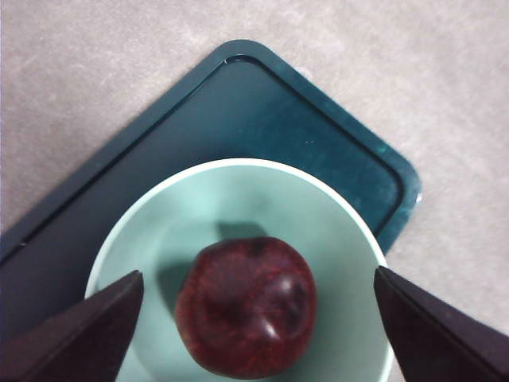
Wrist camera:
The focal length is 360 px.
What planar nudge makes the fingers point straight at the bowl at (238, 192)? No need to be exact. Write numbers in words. Left: twelve millimetres, then up: seven millimetres.
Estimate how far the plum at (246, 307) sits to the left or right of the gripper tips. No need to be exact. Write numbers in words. Left: six millimetres.
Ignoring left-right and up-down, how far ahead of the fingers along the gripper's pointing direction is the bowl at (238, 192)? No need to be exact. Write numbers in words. Sixty-four millimetres.
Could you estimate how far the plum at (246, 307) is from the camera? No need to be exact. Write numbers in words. One hundred thirty-seven millimetres.
